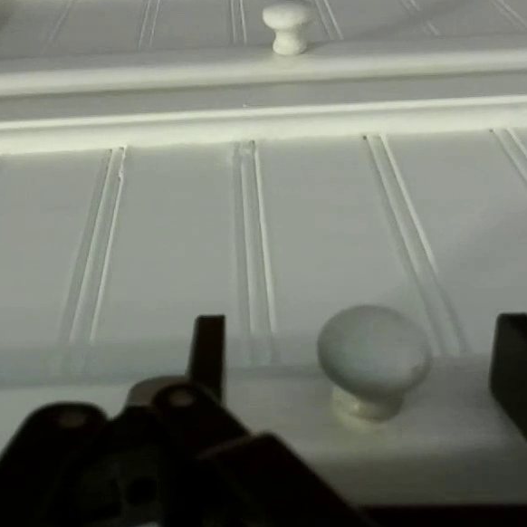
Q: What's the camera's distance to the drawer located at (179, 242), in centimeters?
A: approx. 24.5 centimeters
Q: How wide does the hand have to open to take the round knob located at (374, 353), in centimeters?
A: approx. 2.6 centimeters
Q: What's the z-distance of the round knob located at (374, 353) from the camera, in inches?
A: approx. 6.4 inches
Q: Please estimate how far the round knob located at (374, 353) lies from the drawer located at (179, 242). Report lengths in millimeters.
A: approx. 104 millimeters
